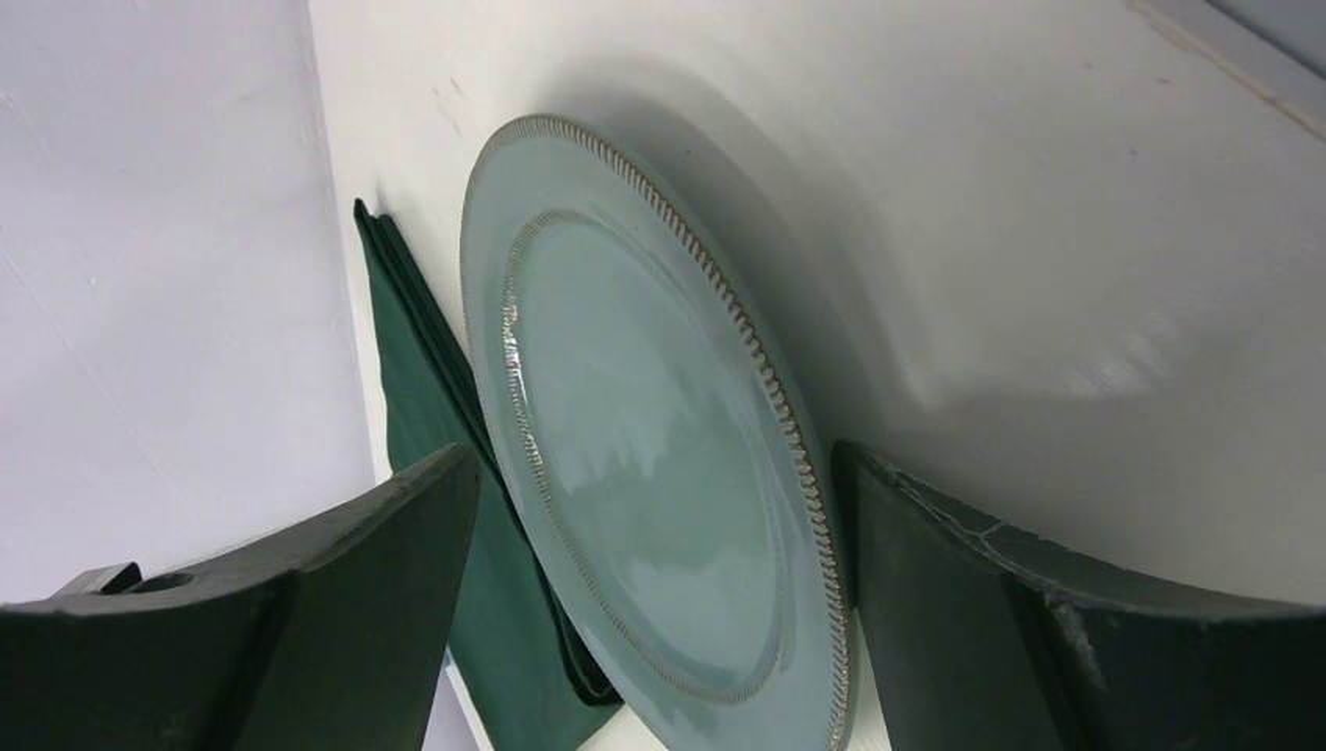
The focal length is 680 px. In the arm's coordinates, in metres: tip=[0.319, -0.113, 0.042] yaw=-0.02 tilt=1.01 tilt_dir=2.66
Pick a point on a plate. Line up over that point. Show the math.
Plate: at (655, 446)
Spot straight below the gripper: (738, 419)
Gap right in the picture ≈ -0.042 m
Gap up in the picture ≈ -0.034 m
Picture right, in the arm's axes = (cos(yaw), sin(yaw)) = (cos(-0.02), sin(-0.02)) = (1.000, -0.020)
Picture up, in the arm's axes = (-sin(yaw), cos(yaw)) = (0.020, 1.000)
Move = gap right × picture right + gap up × picture up = -0.042 × (1.000, -0.020) + (-0.034) × (0.020, 1.000) = (-0.043, -0.033) m
Goal = tip + move = (0.319, -0.113) + (-0.043, -0.033) = (0.276, -0.146) m
Distance to move = √((-0.043)² + (-0.033)²) = 0.054 m
Lined up before the move (within 0.02 m)? 0.054 ≥ 0.02, so no
